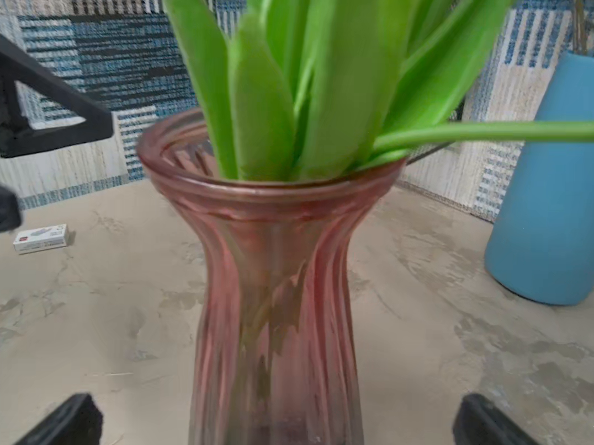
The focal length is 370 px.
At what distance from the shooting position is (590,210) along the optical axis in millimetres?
338

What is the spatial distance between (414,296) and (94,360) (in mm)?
311

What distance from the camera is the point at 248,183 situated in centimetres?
10.2

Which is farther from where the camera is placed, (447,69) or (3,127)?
(3,127)

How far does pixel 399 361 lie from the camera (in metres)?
0.33

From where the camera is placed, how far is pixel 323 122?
88 millimetres

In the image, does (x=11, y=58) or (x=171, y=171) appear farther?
(x=11, y=58)

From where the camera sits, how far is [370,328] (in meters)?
0.36

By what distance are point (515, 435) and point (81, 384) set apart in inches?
12.65

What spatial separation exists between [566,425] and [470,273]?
6.73 inches

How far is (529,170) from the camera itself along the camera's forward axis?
362 millimetres

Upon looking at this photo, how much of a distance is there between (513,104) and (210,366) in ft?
1.70

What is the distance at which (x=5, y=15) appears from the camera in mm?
499

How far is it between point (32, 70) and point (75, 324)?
24.9cm

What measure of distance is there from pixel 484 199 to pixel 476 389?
13.15 inches

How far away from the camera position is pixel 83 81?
1.926 ft

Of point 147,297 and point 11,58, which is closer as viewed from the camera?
point 11,58

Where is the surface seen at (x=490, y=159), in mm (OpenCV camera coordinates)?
(277, -86, 551)

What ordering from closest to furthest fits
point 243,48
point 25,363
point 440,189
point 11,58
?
point 243,48 < point 11,58 < point 25,363 < point 440,189

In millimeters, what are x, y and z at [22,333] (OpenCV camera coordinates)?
(-259, 98, 342)

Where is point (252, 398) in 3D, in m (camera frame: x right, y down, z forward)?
(-0.020, 0.070, 0.160)

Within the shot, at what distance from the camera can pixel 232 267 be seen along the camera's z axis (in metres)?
0.13

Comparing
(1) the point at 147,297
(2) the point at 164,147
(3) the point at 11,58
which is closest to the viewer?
(2) the point at 164,147
